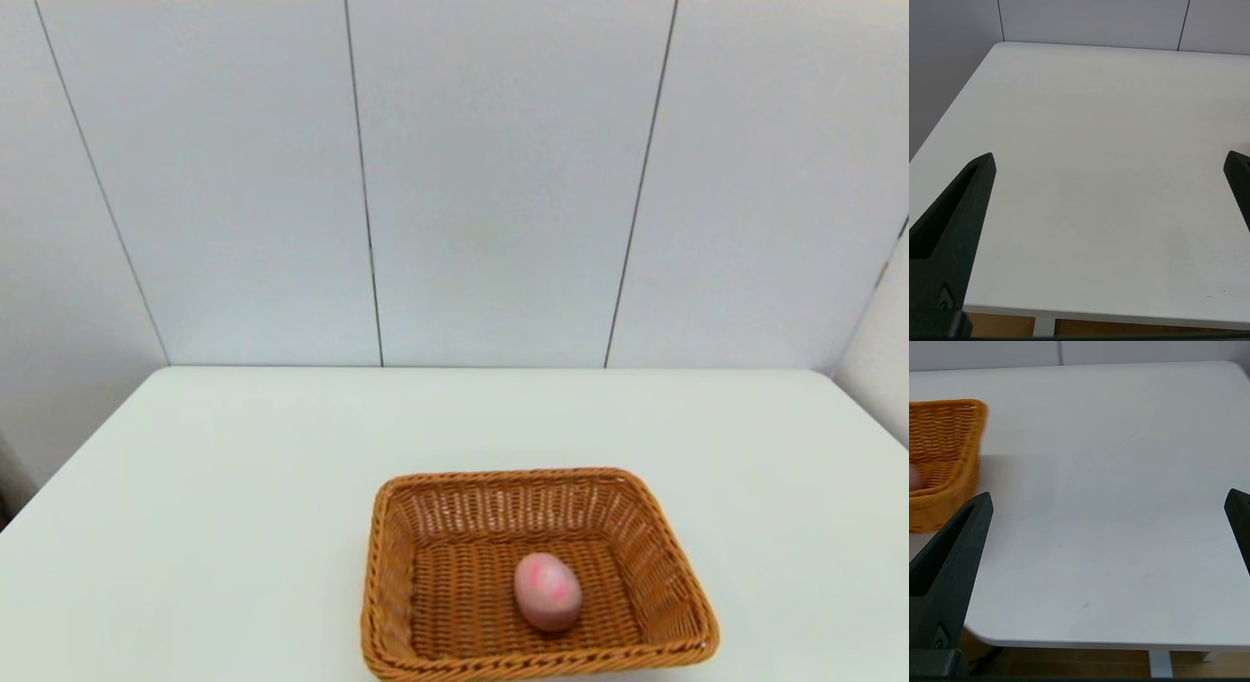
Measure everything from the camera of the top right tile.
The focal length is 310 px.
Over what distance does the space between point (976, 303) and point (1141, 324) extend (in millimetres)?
149

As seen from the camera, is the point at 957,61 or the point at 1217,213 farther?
the point at 957,61

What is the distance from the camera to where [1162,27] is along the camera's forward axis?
0.673m

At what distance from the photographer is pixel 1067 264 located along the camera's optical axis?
0.986 ft

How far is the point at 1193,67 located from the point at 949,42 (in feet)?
1.868

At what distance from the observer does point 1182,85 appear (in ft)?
1.919

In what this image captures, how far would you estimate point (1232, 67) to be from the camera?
651 mm

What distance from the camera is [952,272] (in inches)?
3.15

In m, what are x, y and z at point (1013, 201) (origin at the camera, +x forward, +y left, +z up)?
(0.359, 0.077, -0.036)

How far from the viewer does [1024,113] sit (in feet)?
1.629

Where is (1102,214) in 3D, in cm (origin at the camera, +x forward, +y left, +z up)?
(34.7, -2.6, -5.0)

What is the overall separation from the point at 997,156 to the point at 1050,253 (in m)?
0.168

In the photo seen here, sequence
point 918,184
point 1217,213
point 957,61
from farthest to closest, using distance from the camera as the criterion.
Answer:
1. point 957,61
2. point 918,184
3. point 1217,213

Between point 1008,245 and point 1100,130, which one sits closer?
point 1008,245

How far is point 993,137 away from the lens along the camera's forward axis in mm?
448

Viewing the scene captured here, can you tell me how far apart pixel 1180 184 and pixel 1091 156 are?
0.408ft

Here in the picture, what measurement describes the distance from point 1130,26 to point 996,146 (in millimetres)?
440

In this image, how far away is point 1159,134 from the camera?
18.26 inches

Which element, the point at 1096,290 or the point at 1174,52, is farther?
the point at 1174,52

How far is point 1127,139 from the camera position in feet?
1.482

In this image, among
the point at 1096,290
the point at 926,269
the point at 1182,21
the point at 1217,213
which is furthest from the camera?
the point at 1182,21

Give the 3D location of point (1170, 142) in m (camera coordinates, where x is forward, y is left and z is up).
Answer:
(0.450, -0.136, 0.042)

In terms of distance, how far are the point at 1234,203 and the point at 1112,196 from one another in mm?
151
